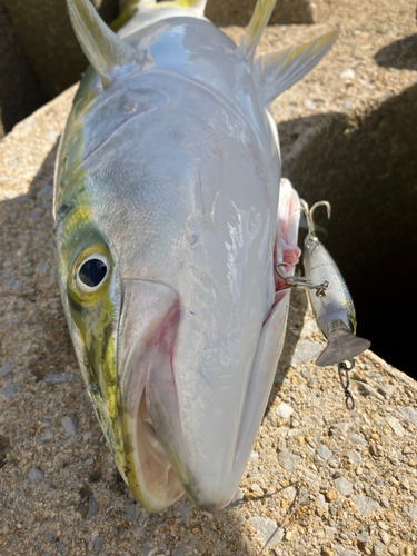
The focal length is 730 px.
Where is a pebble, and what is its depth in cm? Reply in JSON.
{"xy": [267, 530], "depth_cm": 37.0}
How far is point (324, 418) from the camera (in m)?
0.410
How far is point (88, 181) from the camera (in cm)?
36.1
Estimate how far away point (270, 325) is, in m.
0.330
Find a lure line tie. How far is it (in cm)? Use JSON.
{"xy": [346, 383], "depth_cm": 41.0}
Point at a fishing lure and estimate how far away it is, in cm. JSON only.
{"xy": [328, 304], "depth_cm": 37.2}
